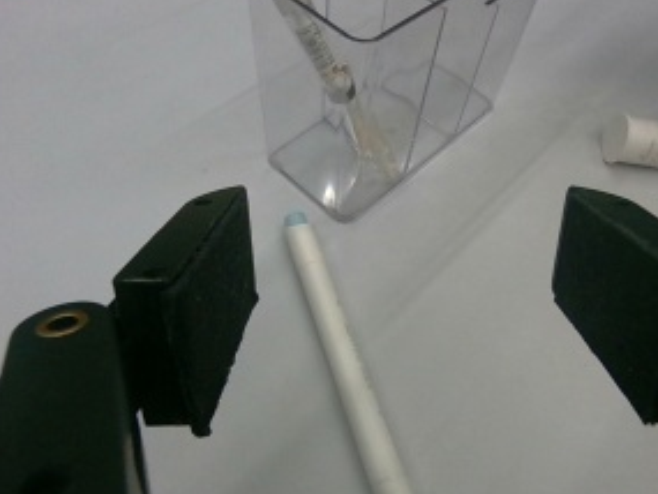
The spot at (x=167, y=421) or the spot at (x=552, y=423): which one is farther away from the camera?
The spot at (x=552, y=423)

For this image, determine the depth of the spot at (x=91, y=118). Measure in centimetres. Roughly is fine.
27 centimeters

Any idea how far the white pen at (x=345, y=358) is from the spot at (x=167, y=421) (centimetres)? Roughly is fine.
12 centimeters

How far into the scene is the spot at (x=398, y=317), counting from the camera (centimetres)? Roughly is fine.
22 centimeters

